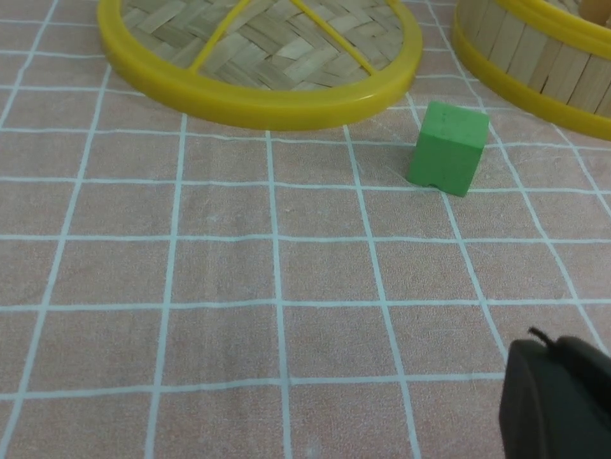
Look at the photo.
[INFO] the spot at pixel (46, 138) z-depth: 12.2 inches
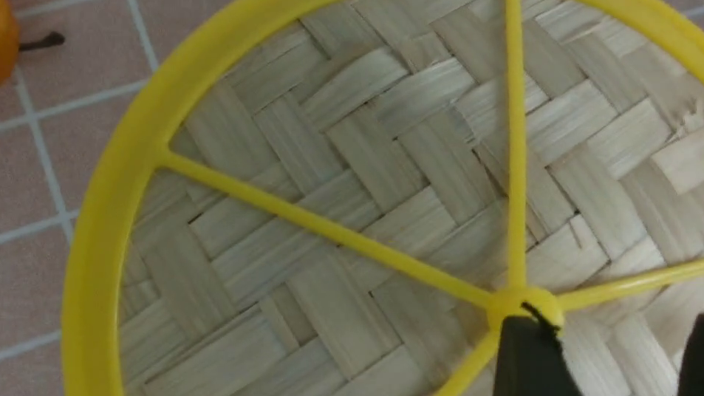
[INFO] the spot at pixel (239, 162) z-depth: 6.9 inches
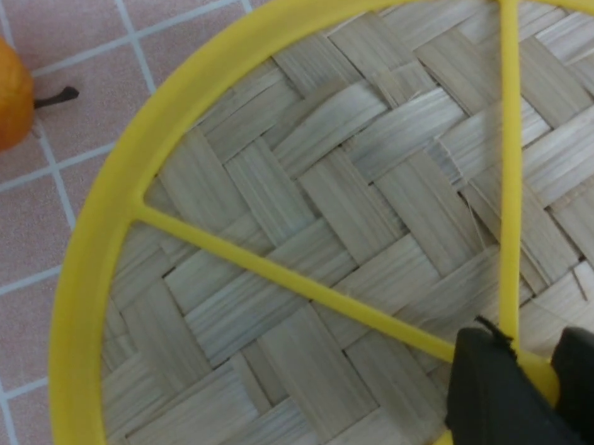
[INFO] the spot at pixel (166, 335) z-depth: 5.6 inches
